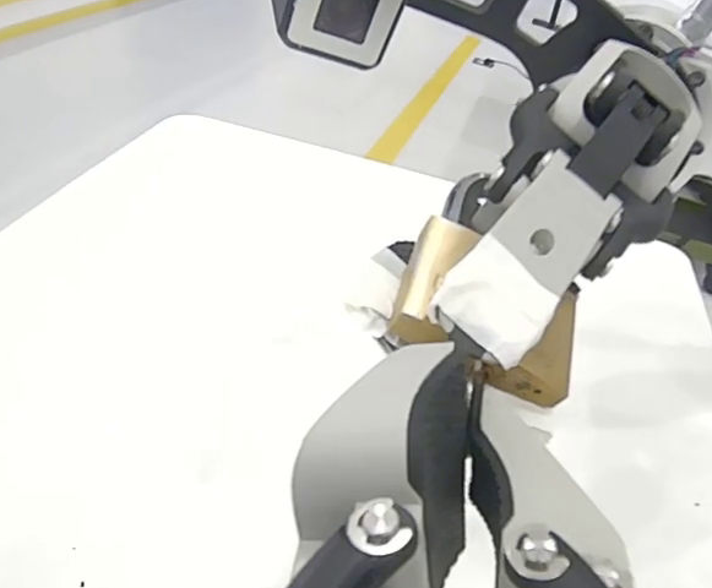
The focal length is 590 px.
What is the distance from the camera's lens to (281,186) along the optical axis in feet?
1.985

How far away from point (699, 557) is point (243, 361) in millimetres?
320

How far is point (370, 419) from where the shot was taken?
99 mm

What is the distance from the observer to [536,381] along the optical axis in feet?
0.414

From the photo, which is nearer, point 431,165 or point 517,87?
point 431,165

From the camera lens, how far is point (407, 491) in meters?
0.091

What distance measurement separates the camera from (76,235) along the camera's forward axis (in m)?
0.500

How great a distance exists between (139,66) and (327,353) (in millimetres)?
2443

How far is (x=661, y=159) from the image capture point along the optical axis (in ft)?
0.489

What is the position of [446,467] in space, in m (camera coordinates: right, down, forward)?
(0.016, 0.032, 0.106)

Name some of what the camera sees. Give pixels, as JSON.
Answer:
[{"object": "mostly hidden key", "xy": [474, 373]}]

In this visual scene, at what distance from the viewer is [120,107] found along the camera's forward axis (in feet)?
7.372

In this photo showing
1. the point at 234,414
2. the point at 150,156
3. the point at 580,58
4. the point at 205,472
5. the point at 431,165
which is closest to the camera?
the point at 580,58

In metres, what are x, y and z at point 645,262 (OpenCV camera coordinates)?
(0.306, -0.038, 0.595)

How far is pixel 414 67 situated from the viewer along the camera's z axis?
317.6 centimetres

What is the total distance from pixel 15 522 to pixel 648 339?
46.5 cm

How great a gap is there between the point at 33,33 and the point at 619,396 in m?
2.875

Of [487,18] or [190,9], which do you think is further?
[190,9]
